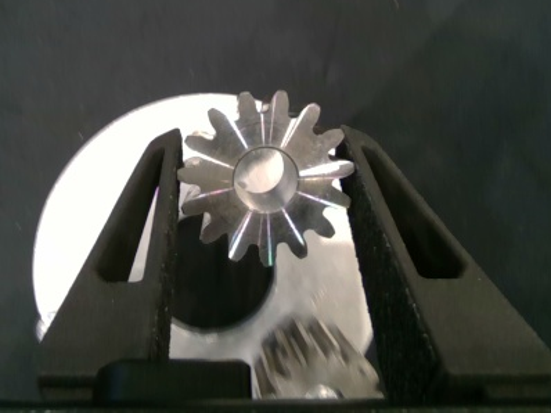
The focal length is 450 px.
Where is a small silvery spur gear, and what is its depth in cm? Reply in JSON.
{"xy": [263, 171], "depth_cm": 10.5}
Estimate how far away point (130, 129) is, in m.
0.174
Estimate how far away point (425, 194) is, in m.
0.185
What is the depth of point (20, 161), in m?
0.180
